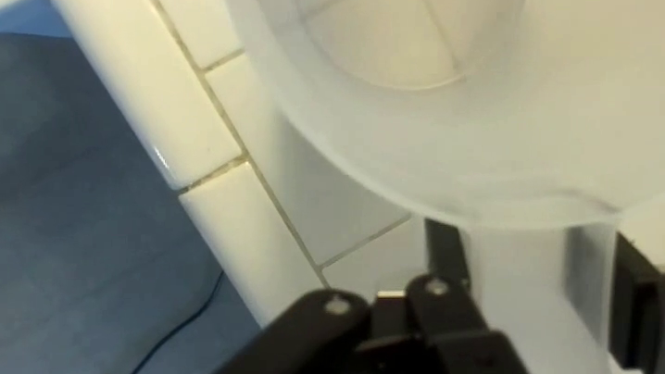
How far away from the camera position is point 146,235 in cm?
130.3

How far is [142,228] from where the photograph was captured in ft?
4.26

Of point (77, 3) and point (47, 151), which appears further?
point (47, 151)

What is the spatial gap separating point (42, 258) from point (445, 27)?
3.799ft

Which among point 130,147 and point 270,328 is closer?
point 270,328

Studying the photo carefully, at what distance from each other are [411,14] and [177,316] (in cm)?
111.9

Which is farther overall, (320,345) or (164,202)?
(164,202)

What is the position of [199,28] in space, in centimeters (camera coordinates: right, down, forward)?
(-6.1, -7.4, 32.0)

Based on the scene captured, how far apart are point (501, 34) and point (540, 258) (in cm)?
20.5

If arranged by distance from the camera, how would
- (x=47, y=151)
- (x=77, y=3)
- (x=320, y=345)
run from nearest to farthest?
1. (x=320, y=345)
2. (x=77, y=3)
3. (x=47, y=151)

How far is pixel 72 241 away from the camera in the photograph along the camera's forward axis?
4.265 feet

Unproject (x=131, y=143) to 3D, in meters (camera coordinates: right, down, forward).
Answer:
(-0.361, -0.080, 1.267)

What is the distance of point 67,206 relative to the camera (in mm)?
1286

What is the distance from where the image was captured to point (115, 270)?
1315 millimetres

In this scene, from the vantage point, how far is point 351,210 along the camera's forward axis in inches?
13.43

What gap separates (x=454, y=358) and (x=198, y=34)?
0.838ft

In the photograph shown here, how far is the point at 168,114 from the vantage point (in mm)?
327

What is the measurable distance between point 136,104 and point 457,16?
15.8cm

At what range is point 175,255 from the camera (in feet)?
4.31

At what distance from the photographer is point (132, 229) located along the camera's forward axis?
4.264 ft

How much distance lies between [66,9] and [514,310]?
0.844ft

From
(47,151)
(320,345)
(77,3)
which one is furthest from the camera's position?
(47,151)

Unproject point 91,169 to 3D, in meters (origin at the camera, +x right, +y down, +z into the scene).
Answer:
(-0.432, -0.032, 1.273)
